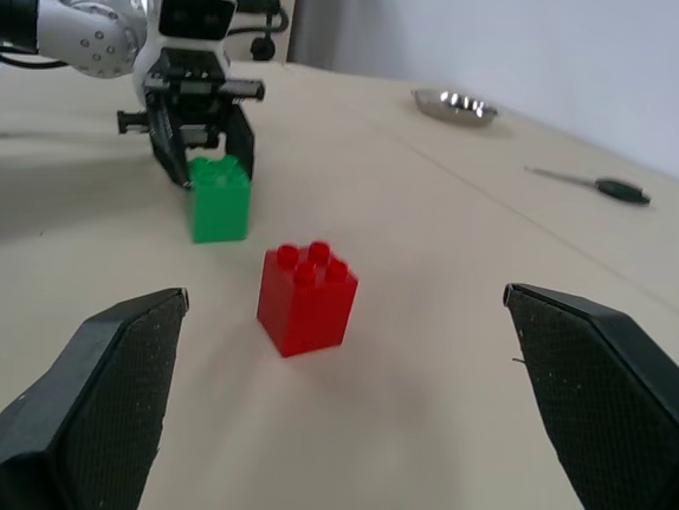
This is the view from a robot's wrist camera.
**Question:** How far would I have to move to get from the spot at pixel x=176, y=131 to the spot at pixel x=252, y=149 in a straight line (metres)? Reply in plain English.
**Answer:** I get 0.051 meters.

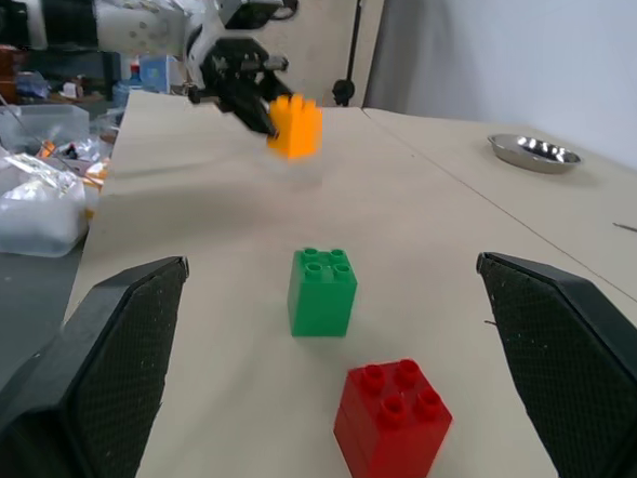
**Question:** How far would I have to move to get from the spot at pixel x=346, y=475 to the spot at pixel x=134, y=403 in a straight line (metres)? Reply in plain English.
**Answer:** I get 0.142 meters.

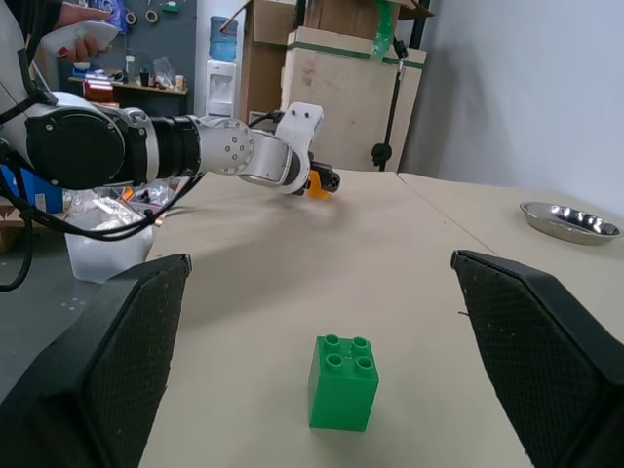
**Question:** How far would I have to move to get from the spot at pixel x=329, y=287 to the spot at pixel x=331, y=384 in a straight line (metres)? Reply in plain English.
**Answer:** I get 0.163 meters.

